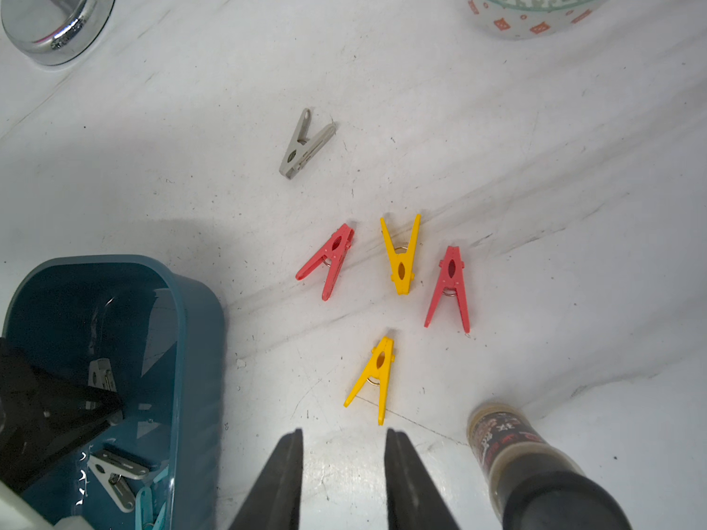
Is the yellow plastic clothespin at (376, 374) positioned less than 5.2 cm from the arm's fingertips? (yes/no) No.
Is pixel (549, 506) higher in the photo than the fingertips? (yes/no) No.
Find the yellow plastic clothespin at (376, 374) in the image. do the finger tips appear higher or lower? Lower.
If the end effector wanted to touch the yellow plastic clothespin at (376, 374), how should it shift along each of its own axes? Right by 2.0 cm, down by 7.2 cm and forward by 10.6 cm.
